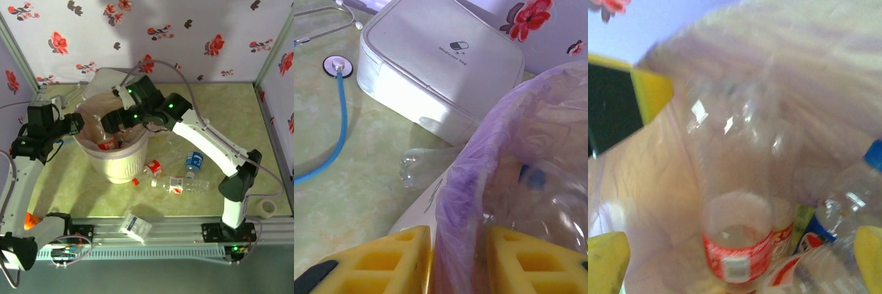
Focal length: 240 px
Okay, the surface at 495,154 versus the surface at 448,88: which one's closer to the camera?
[a] the surface at 448,88
[b] the surface at 495,154
-> [b]
What is the depth value of the blue stethoscope @ 344,116?
[a] 37.5 centimetres
[b] 17.4 centimetres
-> [a]
Judging from the image, how far is the blue stethoscope @ 344,116 from the white case @ 443,67?
[a] 17.1 centimetres
[b] 25.5 centimetres
-> [a]
At what distance from the camera does the white case @ 443,67 appear?
[a] 82.8 centimetres
[b] 7.8 centimetres
[c] 37.7 centimetres
[d] 17.2 centimetres
-> [c]
Based on this photo, what's the distance between the surface at 495,154 and the surface at 422,13?
[a] 9.0 centimetres
[b] 18.9 centimetres
[c] 4.3 centimetres
[d] 39.5 centimetres
-> [d]
Estimate the true distance between the surface at 395,195 and the surface at 332,120.
[a] 25.0 centimetres
[b] 14.9 centimetres
[c] 70.3 centimetres
[d] 41.9 centimetres
-> [b]
